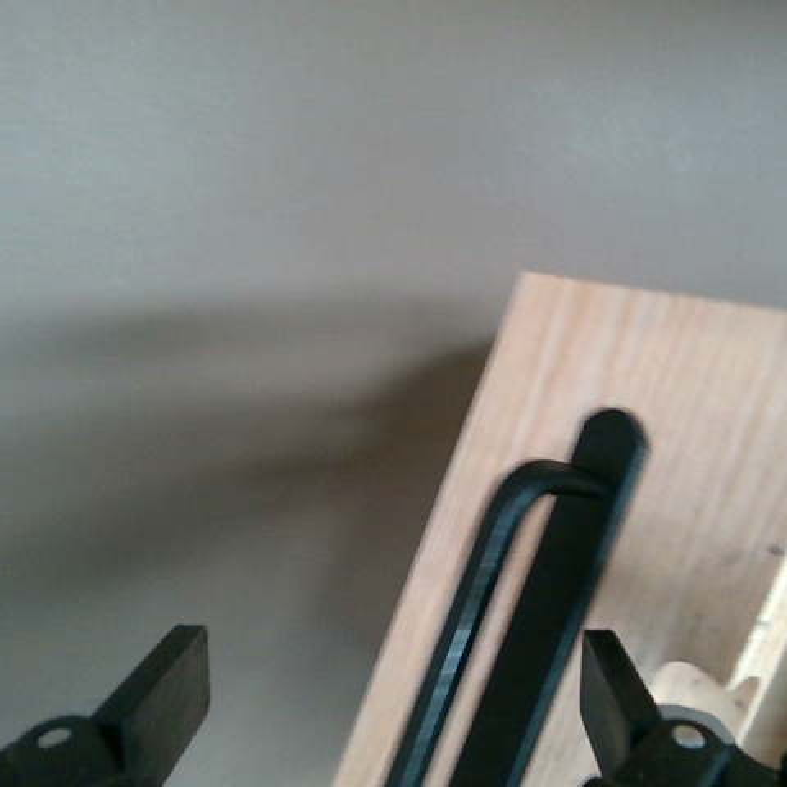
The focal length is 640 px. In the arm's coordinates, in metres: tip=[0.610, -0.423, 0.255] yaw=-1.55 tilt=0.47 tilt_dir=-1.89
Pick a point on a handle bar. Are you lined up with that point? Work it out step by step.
Handle bar: pixel (456, 650)
Spot straight below the gripper: (226, 368)
Error right in the image ≈ 0.014 m
Error up in the image ≈ -0.012 m
Image right, in the arm's axes = (cos(yaw), sin(yaw)) = (cos(-1.55), sin(-1.55)) = (0.021, -1.000)
Image up, in the arm's axes = (-sin(yaw), cos(yaw)) = (1.000, 0.021)
Move = error right × image right + error up × image up = 0.014 × (0.021, -1.000) + (-0.012) × (1.000, 0.021) = (-0.012, -0.014) m
Goal = tip + move = (0.610, -0.423) + (-0.012, -0.014) = (0.598, -0.437) m
Distance to move = √((-0.012)² + (-0.014)²) = 0.018 m
Lined up (within 0.02 m)? 0.018 < 0.02, so yes
